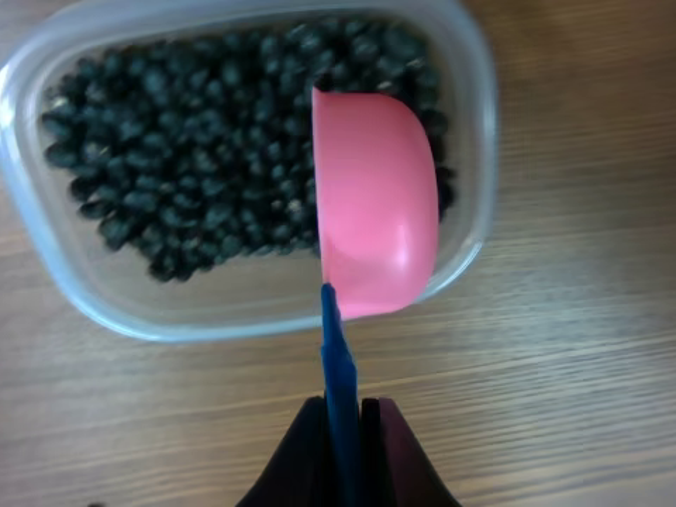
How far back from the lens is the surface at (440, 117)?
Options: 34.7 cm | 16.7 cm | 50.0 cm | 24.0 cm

16.7 cm

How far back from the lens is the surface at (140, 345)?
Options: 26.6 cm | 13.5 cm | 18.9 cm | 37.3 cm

26.6 cm

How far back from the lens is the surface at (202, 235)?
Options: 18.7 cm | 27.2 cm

18.7 cm

